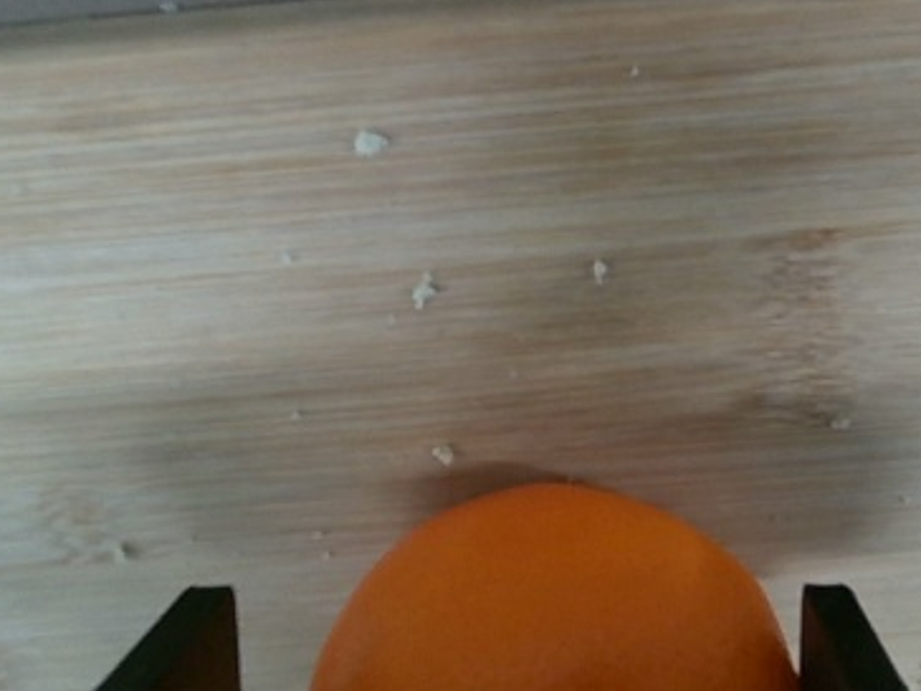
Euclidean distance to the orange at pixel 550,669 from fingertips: 4 centimeters
